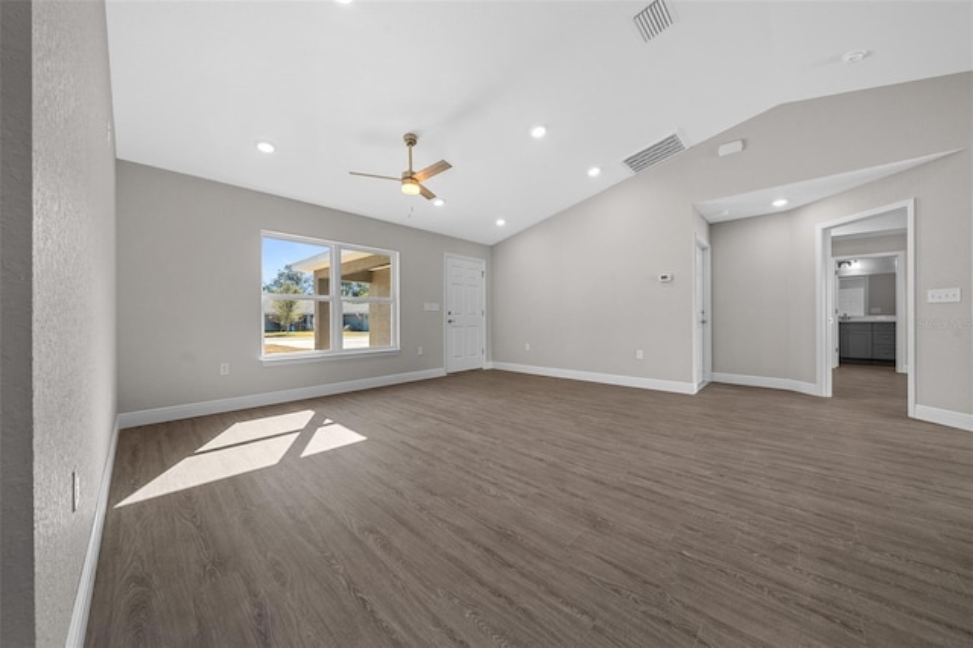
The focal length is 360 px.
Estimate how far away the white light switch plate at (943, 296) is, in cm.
335.0
